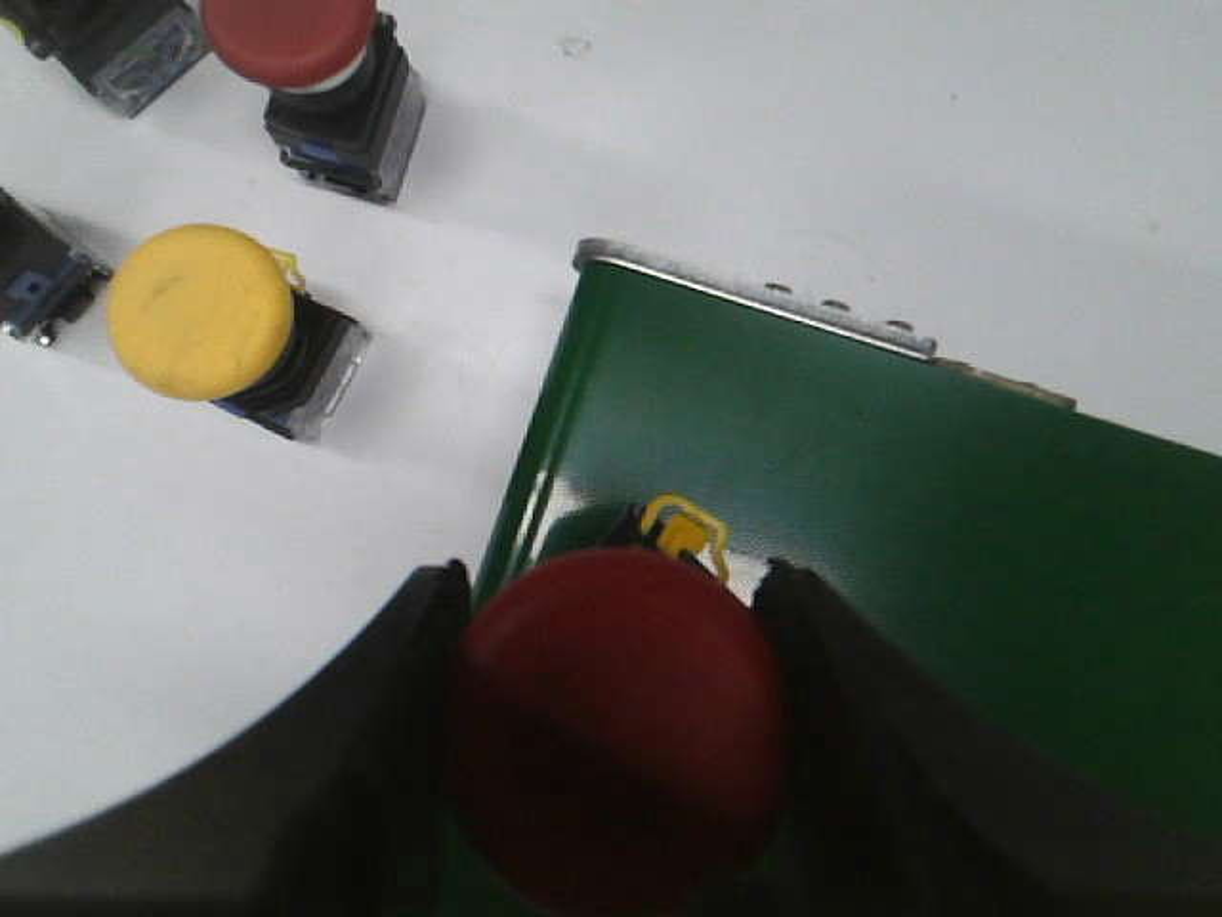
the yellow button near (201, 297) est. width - 0.037 m
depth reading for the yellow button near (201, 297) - 0.198 m
